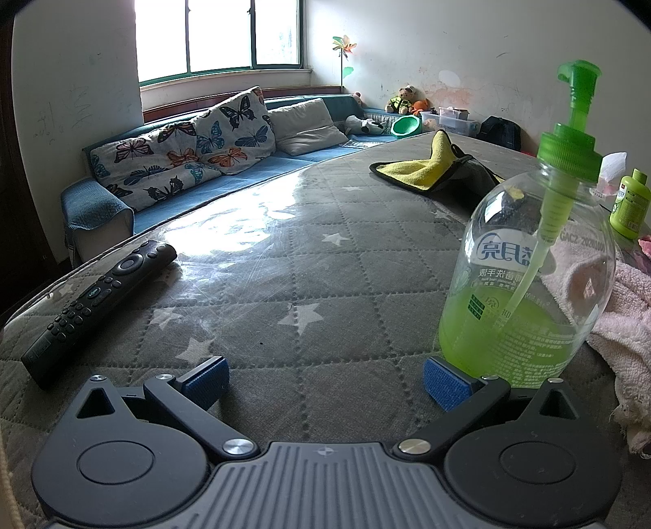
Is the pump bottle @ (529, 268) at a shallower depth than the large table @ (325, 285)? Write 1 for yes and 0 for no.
1
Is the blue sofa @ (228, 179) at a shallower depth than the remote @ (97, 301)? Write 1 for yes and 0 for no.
0
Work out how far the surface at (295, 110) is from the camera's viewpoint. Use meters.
1.877
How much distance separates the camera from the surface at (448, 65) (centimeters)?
190.5
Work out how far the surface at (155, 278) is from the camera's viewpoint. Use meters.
0.231
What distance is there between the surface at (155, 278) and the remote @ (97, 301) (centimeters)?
6.1
